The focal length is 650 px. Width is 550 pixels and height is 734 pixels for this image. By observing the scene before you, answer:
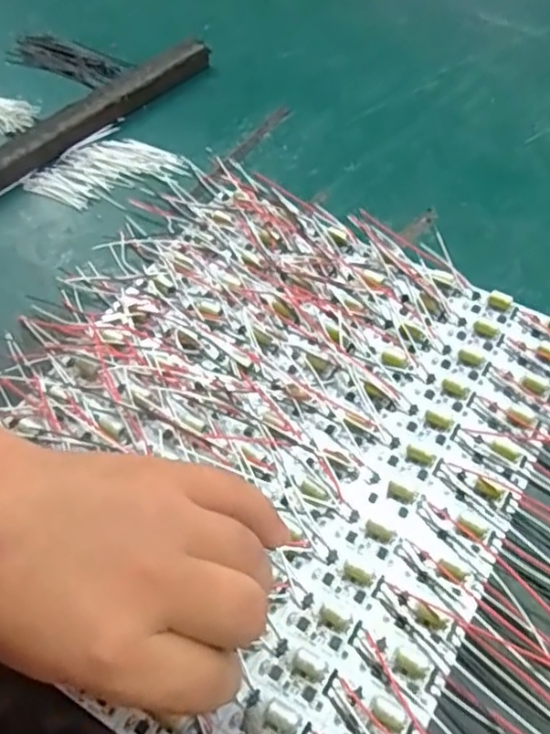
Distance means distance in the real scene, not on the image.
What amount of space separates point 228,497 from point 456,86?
1.342ft

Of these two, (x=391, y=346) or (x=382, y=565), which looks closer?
(x=382, y=565)

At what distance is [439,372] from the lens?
353 mm

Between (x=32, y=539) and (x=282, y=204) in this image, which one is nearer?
(x=32, y=539)

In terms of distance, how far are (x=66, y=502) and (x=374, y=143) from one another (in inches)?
13.98

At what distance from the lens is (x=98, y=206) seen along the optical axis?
0.433 meters

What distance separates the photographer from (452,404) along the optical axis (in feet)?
1.120

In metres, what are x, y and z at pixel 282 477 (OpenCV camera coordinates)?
(0.004, 0.053, 0.316)

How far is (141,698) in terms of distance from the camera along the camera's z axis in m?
0.203

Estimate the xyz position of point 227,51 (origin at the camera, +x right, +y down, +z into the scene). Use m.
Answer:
(-0.040, -0.265, 0.544)

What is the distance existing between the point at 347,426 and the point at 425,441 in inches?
1.55

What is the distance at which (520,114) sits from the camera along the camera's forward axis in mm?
490

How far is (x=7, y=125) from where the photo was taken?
481 millimetres

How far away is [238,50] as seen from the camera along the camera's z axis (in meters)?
0.547

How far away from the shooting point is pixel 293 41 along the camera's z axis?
1.799ft

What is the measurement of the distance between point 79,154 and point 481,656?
0.402 meters

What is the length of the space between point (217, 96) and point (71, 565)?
41.0 centimetres

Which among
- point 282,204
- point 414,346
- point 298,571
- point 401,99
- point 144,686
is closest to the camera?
point 144,686

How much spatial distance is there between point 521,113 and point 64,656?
474 millimetres

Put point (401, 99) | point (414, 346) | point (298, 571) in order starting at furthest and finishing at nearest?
point (401, 99), point (414, 346), point (298, 571)

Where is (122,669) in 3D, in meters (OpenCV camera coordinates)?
(-0.047, 0.093, 0.199)

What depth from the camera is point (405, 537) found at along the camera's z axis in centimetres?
30.1

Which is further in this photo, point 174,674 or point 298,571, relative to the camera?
point 298,571
